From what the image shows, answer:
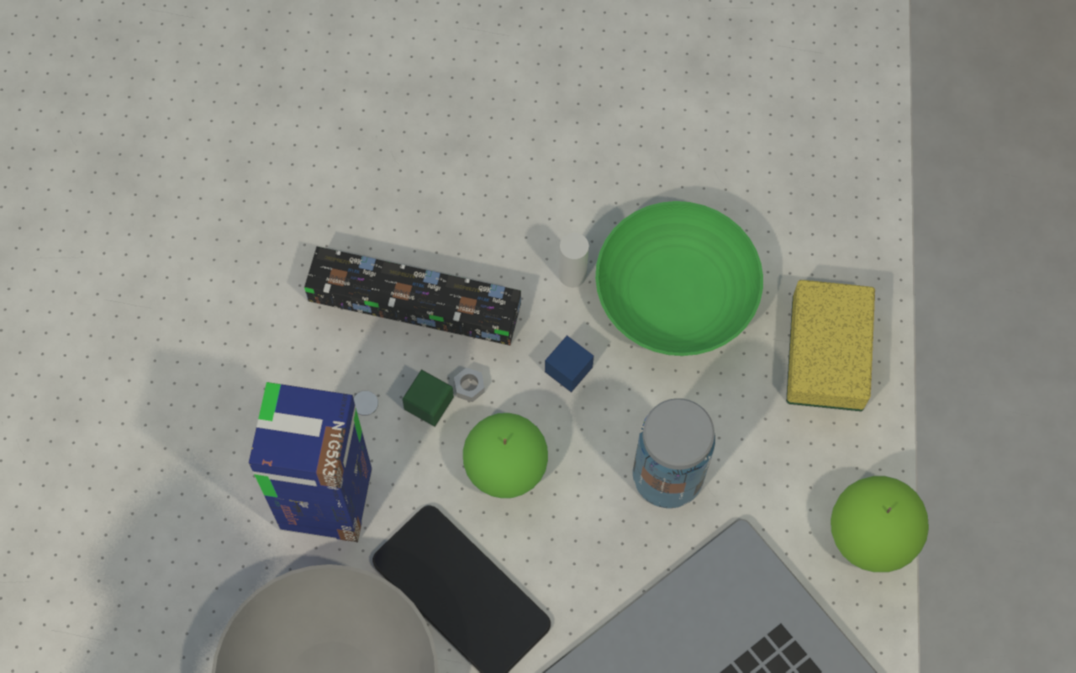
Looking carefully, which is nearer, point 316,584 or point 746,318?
point 316,584

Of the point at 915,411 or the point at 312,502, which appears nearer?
the point at 312,502

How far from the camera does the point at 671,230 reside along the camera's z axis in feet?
5.64

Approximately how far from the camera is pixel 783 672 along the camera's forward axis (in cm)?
157.1

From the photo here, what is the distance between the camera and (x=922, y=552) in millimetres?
2295

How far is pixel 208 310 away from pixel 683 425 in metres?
0.47

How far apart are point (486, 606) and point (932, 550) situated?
2.905 ft

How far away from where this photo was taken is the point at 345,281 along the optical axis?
5.495 ft

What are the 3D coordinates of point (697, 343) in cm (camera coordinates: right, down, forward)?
(14.6, 0.7, 167.8)

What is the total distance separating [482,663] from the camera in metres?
1.58

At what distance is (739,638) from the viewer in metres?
1.58

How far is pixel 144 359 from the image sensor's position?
1684 millimetres

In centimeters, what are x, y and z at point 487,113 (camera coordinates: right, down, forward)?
(-4.9, -21.7, 177.9)

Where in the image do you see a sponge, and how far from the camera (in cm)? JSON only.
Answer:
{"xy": [830, 346], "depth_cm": 165.3}

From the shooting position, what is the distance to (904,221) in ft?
5.71

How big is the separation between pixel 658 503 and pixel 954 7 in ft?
4.05

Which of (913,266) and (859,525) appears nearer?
(859,525)

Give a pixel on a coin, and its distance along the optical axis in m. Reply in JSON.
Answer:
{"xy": [366, 403], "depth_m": 1.668}

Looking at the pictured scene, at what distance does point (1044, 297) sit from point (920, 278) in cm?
16.5
